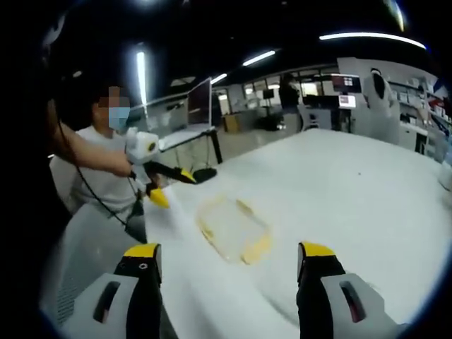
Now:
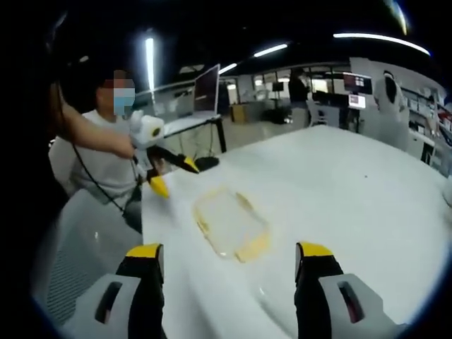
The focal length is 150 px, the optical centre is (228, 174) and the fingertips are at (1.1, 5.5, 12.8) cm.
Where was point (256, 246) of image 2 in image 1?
[258, 248]
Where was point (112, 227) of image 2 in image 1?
[116, 240]
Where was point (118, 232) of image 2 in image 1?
[124, 244]
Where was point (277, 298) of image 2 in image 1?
[283, 295]
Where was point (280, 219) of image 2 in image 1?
[279, 221]
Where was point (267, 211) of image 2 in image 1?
[266, 214]
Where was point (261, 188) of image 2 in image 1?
[260, 194]
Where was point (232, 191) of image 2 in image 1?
[232, 199]
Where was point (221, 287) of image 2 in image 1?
[229, 289]
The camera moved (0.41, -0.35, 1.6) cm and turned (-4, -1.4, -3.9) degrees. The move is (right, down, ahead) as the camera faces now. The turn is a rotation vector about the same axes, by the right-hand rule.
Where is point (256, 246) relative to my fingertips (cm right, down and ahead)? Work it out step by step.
Same point in image 1: (258, 248)
Lens distortion: small
With the camera's turn undone = (258, 248) rotated by (4, 1.4, 3.9) degrees = (256, 238)
Shift in y = 238 − 246 = -8 px, too small to triangulate
Depth by eye ≈ 22.5 cm
Right of the camera ≈ 4.5 cm
Down from the camera ≈ 11.9 cm
From the fingertips = (right, down, depth) − fingertips = (4.5, 11.9, 22.5) − (1.1, 5.5, 12.8) = (3.4, 6.4, 9.7) cm
Between the fingers? no
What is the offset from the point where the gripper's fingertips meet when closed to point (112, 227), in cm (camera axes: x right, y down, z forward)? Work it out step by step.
Same point in image 1: (116, 240)
Lens distortion: too large to triangulate
Depth by eye ≈ 21.7 cm
Right of the camera ≈ -23.0 cm
Down from the camera ≈ 10.5 cm
From the fingertips = (right, down, depth) − fingertips = (-23.0, 10.5, 21.7) − (1.1, 5.5, 12.8) = (-24.1, 5.0, 8.9) cm
Between the fingers? no
